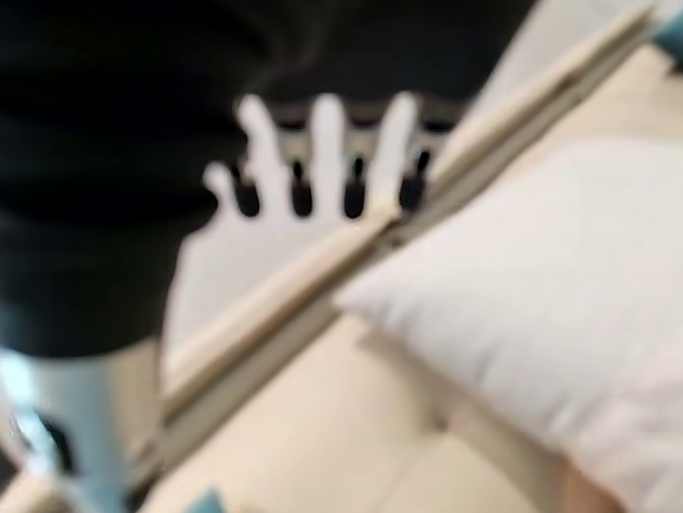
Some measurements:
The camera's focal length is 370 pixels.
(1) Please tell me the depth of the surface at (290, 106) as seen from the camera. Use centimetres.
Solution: The estimated depth of the surface at (290, 106) from the camera is 10.2 centimetres.
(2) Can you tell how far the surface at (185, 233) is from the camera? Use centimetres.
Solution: The estimated depth of the surface at (185, 233) from the camera is 6.7 centimetres.
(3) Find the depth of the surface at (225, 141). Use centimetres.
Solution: Looking through the camera, the surface at (225, 141) is about 6.3 centimetres away.
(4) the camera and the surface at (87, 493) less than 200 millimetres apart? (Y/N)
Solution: Y
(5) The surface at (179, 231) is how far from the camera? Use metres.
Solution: In this image, the depth of the surface at (179, 231) is roughly 0.066 metres.
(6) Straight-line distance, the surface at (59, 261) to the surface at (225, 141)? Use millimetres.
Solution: Measured point to point, the surface at (59, 261) and the surface at (225, 141) are 33 millimetres apart.
